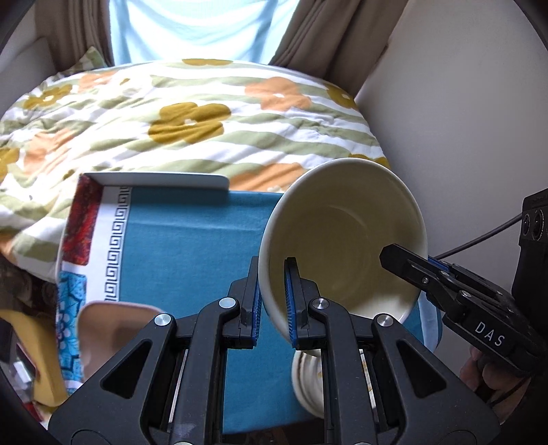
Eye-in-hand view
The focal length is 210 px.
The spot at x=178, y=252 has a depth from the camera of 27.6 centimeters.
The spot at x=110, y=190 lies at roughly 28.1 centimeters from the camera.
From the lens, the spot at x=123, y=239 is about 25.7 centimeters away.
